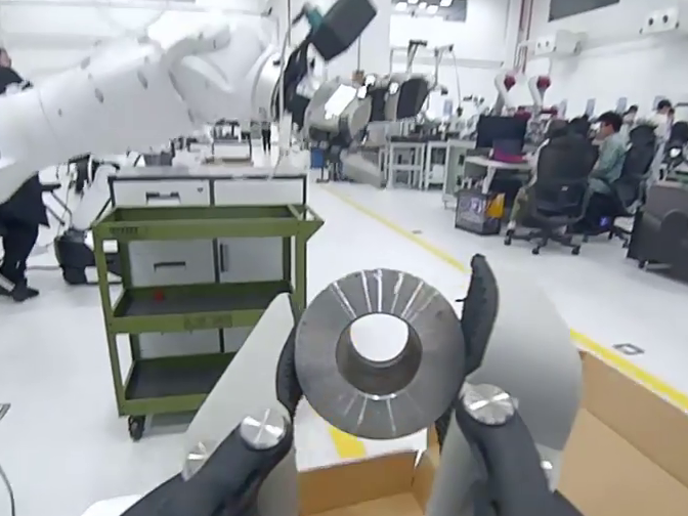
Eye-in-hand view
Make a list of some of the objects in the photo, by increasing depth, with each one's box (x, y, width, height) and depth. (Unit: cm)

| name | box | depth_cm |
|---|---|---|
| white drawer cabinet | [112, 176, 99, 32] | 174.9 |
| white drawer cabinet | [213, 176, 93, 30] | 182.9 |
| green tool cart | [92, 205, 232, 235] | 184.9 |
| white drawer cabinet | [128, 240, 88, 48] | 185.3 |
| white drawer cabinet | [217, 238, 73, 45] | 188.2 |
| white drawer cabinet | [138, 329, 83, 29] | 202.9 |
| black office chair | [504, 134, 91, 121] | 427.9 |
| black office chair | [586, 124, 72, 124] | 434.5 |
| computer monitor | [491, 130, 34, 32] | 456.7 |

